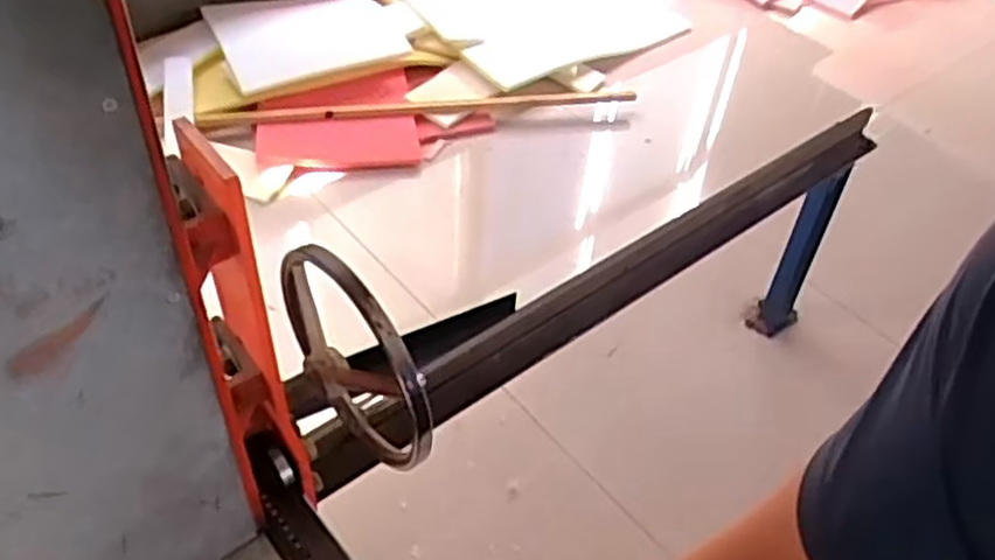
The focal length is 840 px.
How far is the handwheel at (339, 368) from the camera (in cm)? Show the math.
Edge pixels: (287, 253), (420, 463)
Real size ≈ 23.7 cm
Size in pixels = sqrt((420 - 287)^2 + (463 - 253)^2) = 249 px
Depth = focal length * real size / size in pixels = 840 * 23.7 / 249 = 80.0 cm
